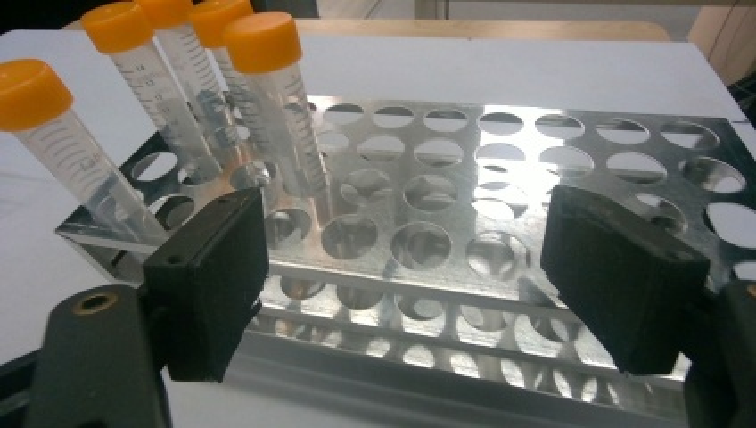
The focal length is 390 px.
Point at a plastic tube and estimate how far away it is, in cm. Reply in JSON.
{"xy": [38, 116], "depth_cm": 10.7}
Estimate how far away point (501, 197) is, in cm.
13.3
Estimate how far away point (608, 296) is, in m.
0.077
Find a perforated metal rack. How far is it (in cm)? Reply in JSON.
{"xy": [407, 284], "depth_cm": 11.2}
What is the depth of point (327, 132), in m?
0.168
